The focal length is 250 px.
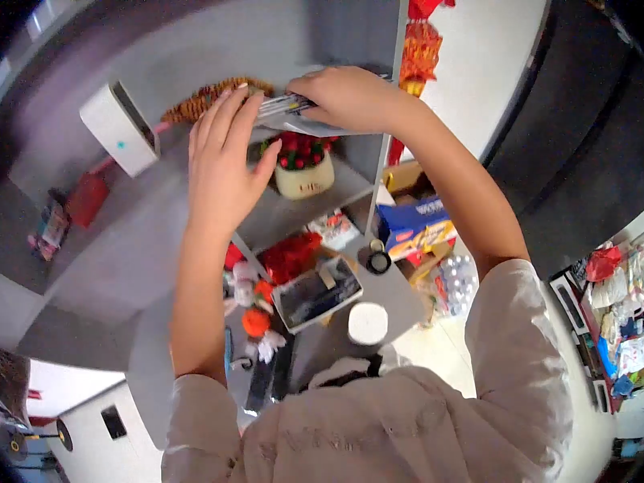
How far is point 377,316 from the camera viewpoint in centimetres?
50.5

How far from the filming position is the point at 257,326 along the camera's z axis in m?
0.604

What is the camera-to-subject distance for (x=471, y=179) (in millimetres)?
195

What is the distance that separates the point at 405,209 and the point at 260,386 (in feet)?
2.275

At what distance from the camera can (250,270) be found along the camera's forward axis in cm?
64.2

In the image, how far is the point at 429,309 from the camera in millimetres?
1276

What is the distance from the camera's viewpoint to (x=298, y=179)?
0.463 metres

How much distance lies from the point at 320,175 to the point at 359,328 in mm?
328

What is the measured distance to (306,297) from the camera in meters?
0.518

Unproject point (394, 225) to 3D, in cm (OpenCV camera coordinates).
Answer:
(23.4, -5.3, 77.7)

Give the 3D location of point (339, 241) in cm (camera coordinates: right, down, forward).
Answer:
(4.9, -0.1, 70.6)

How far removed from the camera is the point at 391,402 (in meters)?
0.209

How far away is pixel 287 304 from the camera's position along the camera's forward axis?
51.7 cm

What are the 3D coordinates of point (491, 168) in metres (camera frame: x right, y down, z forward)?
(1.226, -0.546, 1.428)
